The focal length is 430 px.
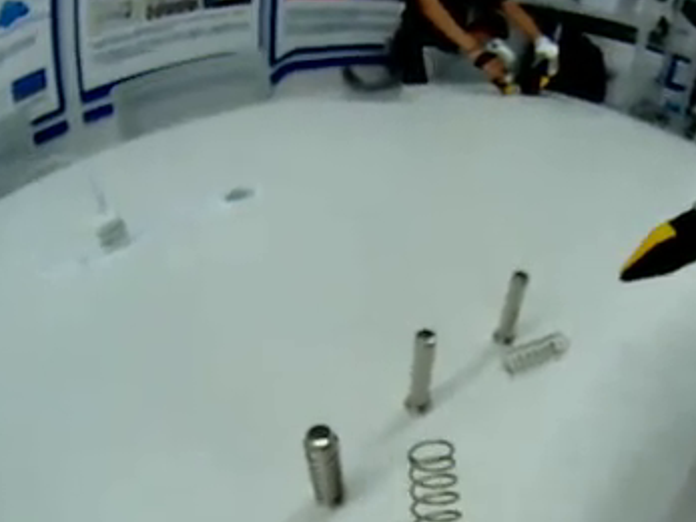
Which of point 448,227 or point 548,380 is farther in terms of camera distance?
point 448,227

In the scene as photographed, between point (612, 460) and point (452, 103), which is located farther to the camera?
point (452, 103)

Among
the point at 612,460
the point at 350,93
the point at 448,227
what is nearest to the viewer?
the point at 612,460

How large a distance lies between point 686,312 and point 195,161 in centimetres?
73.7

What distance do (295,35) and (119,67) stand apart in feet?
3.163

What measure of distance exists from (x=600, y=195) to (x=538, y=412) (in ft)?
1.540

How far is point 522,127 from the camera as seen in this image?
0.907 metres

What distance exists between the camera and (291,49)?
219.8 cm

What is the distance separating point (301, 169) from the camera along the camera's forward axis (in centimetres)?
61.5

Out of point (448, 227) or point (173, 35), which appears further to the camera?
point (173, 35)

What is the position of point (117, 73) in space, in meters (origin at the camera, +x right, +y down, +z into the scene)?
(-1.129, -0.941, 1.691)

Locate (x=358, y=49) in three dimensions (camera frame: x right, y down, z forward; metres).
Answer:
(0.004, -1.325, 2.432)

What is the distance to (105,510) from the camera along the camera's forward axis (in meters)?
0.192

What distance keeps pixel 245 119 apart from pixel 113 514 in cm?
90.1

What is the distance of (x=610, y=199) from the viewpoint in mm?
561

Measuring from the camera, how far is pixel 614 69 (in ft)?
6.387

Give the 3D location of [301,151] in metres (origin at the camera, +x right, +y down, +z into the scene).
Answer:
(-0.080, -0.183, 0.694)

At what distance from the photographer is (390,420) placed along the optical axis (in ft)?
0.800

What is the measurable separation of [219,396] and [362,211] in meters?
0.282

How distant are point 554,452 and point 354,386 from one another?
0.135 metres

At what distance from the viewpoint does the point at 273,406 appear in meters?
0.257

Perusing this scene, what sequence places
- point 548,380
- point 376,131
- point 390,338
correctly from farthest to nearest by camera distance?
point 376,131
point 390,338
point 548,380

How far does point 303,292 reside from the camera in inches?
14.08
